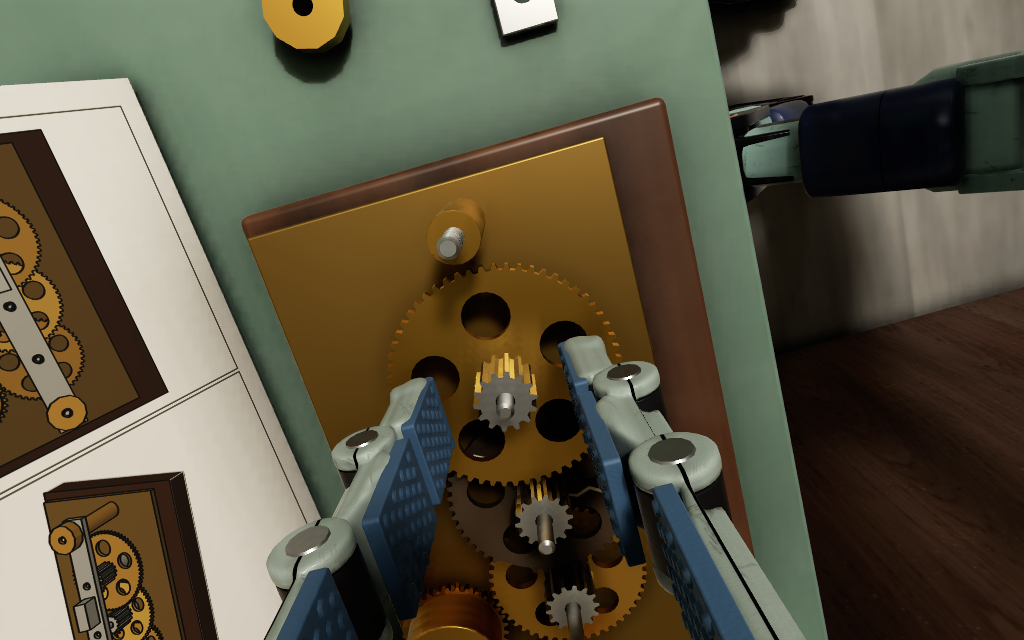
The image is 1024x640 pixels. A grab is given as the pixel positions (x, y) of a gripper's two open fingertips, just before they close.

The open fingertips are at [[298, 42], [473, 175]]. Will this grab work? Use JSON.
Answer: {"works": false, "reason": "finger_hits_object"}

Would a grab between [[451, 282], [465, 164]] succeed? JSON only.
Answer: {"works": true}

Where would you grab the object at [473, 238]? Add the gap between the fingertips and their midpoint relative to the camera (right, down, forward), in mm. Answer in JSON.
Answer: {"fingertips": [[408, 196], [511, 253]], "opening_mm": 37, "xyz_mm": [-16, -30, 193]}

